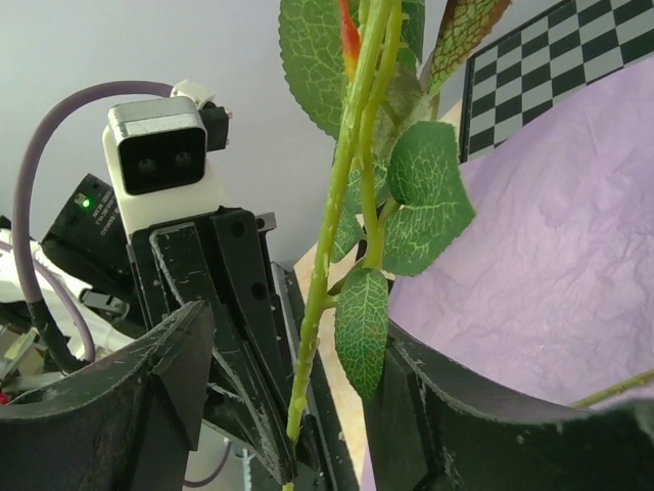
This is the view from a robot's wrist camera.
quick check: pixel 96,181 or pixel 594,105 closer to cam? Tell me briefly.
Closer: pixel 96,181

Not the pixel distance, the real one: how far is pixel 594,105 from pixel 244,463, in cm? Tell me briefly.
Just about 59.8 cm.

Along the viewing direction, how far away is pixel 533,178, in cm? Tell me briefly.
It's about 48.2 cm away.

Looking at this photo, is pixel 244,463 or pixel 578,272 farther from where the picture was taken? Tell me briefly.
It's pixel 244,463.

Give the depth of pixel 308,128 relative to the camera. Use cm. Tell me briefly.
It's about 74.1 cm away.

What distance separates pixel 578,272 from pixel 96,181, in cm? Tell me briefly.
Roughly 40.7 cm.

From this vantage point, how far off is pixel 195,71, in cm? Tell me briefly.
Approximately 65.3 cm.

